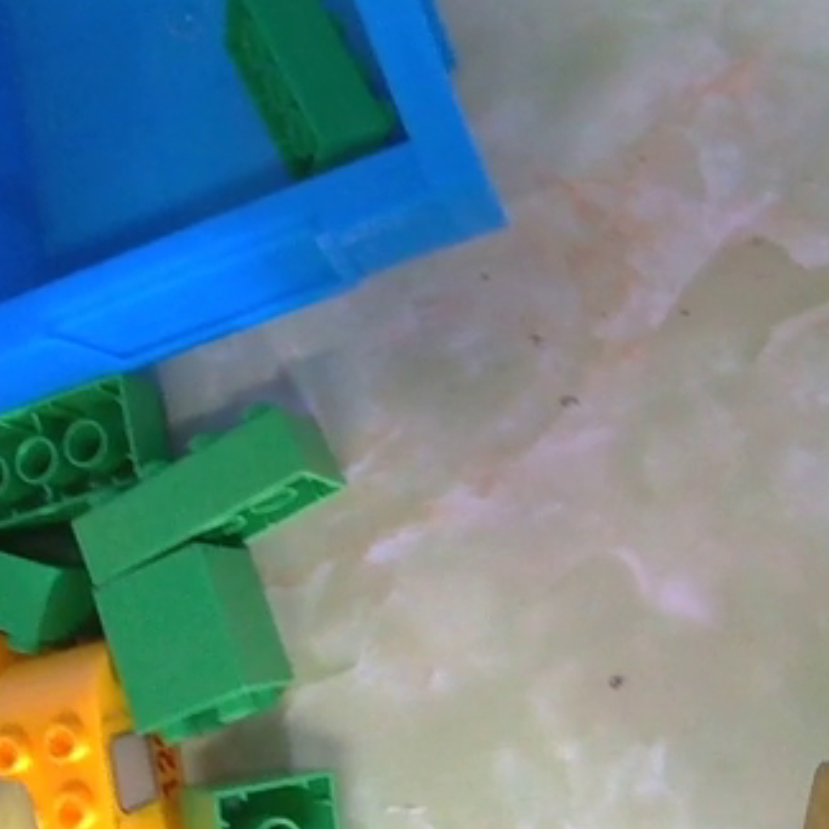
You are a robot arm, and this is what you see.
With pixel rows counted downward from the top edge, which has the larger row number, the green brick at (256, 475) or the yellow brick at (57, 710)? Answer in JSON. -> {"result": "the yellow brick"}
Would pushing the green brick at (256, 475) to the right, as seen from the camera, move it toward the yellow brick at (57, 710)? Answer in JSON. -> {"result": "no"}
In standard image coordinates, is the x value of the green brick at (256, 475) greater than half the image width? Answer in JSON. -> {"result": "no"}
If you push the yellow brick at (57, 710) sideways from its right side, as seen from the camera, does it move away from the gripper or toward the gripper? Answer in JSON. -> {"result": "away from the gripper"}
